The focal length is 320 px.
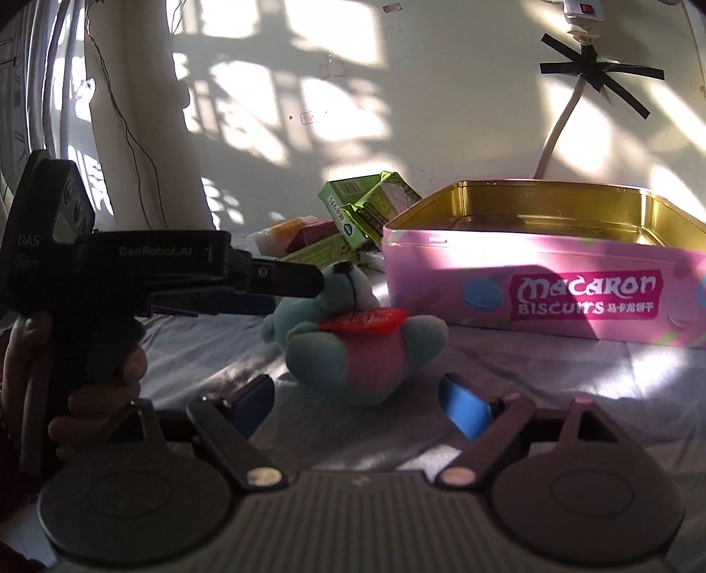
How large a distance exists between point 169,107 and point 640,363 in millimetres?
961

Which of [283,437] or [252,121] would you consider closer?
[283,437]

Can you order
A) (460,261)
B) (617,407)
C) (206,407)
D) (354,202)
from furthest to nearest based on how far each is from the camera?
(354,202) > (460,261) > (617,407) > (206,407)

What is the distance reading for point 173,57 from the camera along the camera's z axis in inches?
20.84

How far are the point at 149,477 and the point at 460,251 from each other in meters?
0.20

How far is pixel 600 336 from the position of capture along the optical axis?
0.18 m

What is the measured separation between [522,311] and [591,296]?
50mm

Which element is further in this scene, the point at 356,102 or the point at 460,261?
the point at 356,102

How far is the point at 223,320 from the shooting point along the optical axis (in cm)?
31.2

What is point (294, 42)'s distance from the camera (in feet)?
1.48

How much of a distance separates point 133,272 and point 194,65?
734 millimetres

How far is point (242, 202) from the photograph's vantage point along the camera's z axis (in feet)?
2.24

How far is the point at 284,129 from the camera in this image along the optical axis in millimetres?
557

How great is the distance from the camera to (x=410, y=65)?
420mm

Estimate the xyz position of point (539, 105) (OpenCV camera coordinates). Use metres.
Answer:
(0.270, -0.302, 0.379)

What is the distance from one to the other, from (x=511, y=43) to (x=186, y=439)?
577mm

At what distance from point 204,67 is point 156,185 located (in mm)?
374

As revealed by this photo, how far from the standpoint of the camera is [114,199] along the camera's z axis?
0.67m

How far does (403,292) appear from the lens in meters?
0.24

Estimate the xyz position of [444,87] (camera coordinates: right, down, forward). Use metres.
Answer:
(0.129, -0.338, 0.423)

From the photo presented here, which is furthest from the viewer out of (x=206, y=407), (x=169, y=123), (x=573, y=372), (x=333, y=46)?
(x=169, y=123)

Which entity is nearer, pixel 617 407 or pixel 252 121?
pixel 617 407

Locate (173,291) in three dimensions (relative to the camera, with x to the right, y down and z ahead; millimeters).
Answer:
(-86, -5, 133)
